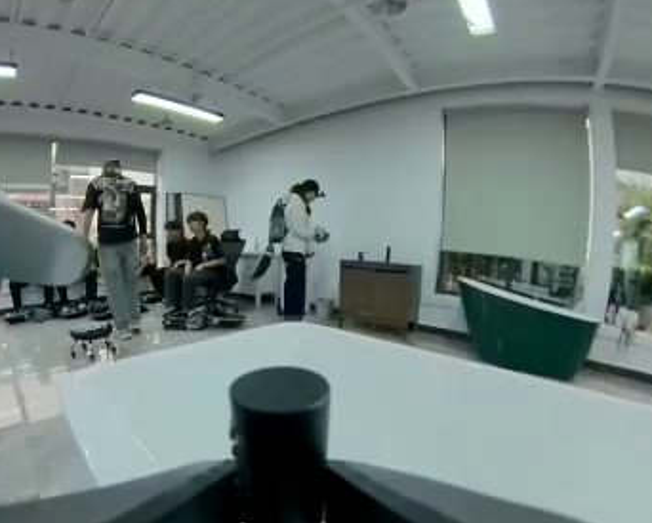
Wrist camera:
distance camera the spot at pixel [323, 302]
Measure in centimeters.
352.2 cm
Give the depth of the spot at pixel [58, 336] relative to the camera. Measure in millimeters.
1979 mm
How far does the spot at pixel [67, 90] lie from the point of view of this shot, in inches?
102.6 in
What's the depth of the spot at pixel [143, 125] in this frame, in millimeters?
3907 mm
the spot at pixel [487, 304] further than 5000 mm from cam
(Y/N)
N
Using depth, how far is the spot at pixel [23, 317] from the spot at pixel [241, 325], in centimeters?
269.3 cm
